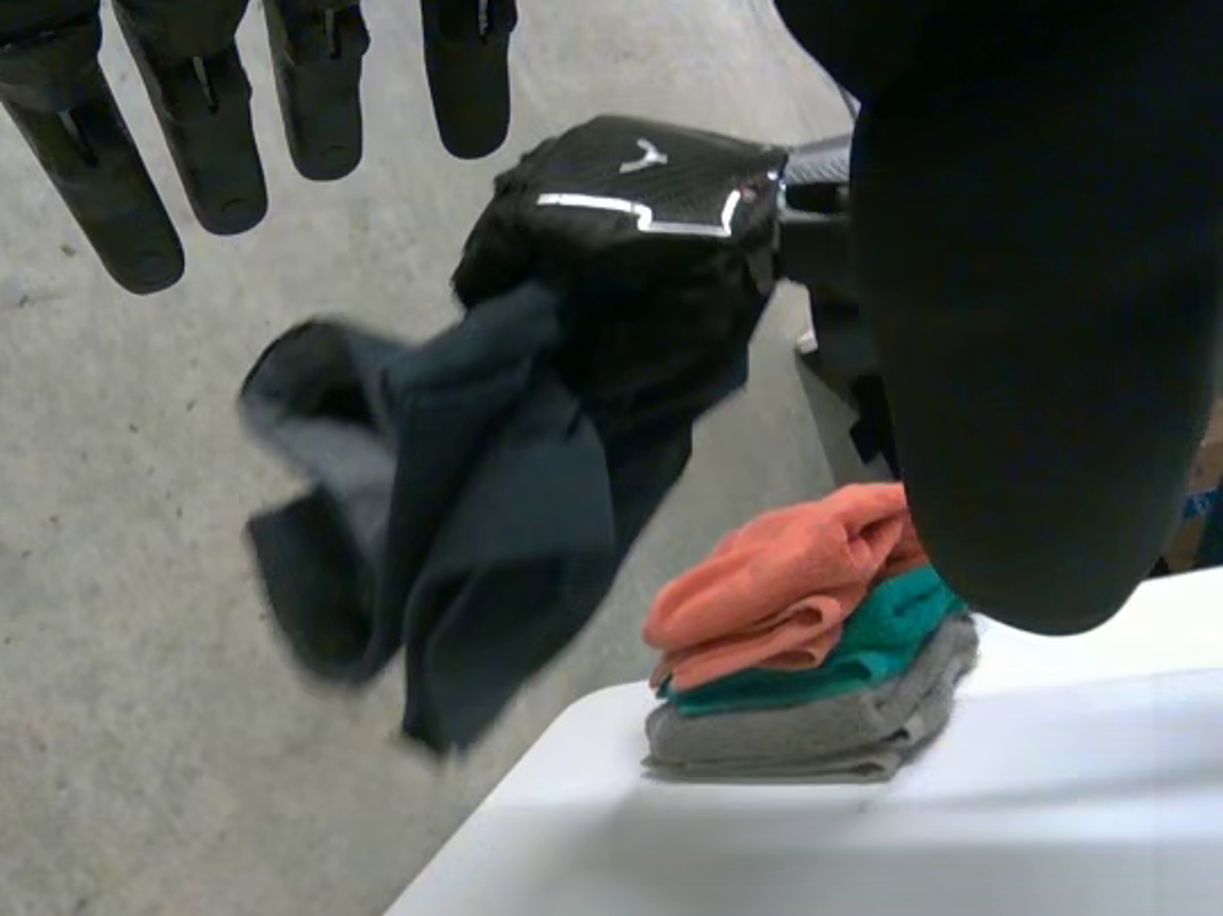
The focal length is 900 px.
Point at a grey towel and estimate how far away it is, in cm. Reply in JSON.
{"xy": [850, 737], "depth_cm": 56.2}
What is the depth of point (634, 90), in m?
1.450
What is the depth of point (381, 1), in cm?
110.4
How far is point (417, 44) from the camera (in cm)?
112.6
